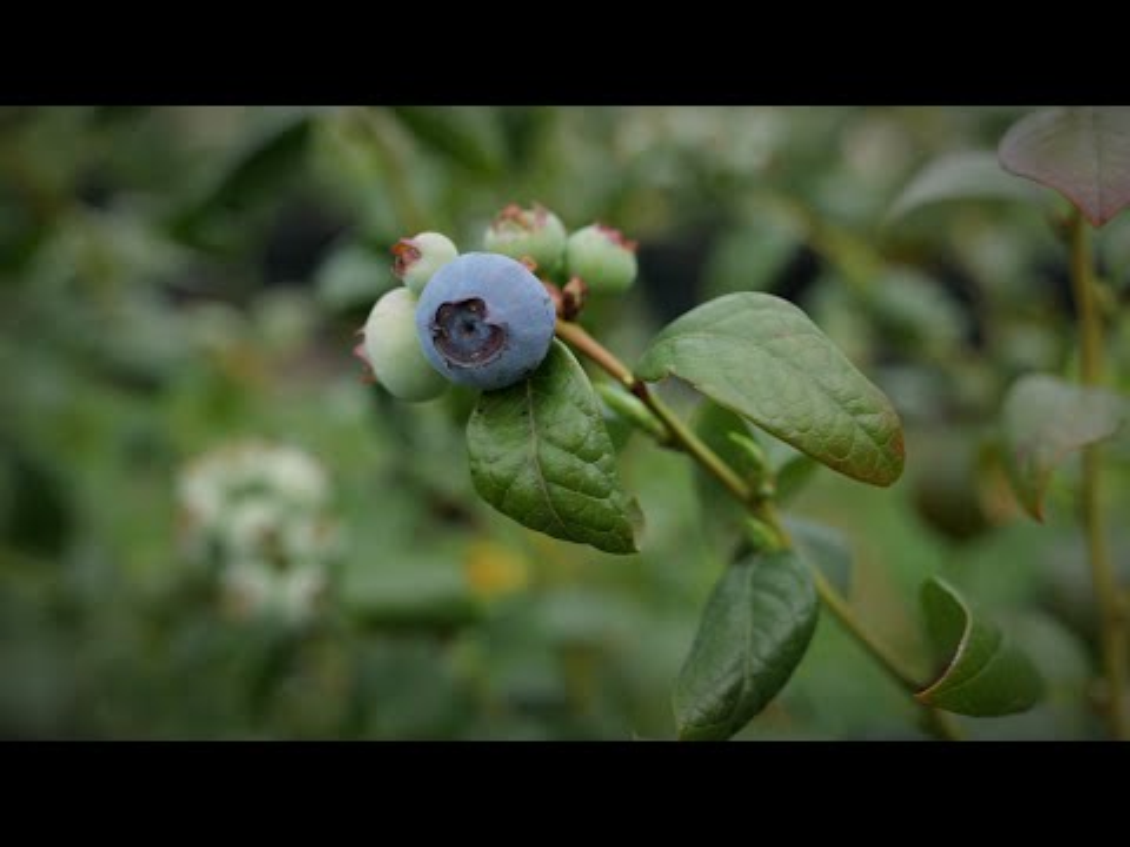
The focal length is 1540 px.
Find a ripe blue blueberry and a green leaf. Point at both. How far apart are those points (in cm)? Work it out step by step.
Ripe blue blueberry: pixel (486, 321), depth ≈ 16.9 cm
Green leaf: pixel (782, 382), depth ≈ 17.4 cm
Difference in the image plane ≈ 3.4 cm
Depth difference = 17.4 - 16.9 = 0.5 cm
Straight-line distance = √(difference in the image plane² + depth difference²) = √(3.4² + 0.5²) = 3.4 cm
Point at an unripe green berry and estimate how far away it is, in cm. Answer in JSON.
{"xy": [399, 349], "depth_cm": 18.2}
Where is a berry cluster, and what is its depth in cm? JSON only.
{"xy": [488, 302], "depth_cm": 16.9}
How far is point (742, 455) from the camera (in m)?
0.204
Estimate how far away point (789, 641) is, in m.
0.189
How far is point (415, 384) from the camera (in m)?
0.185
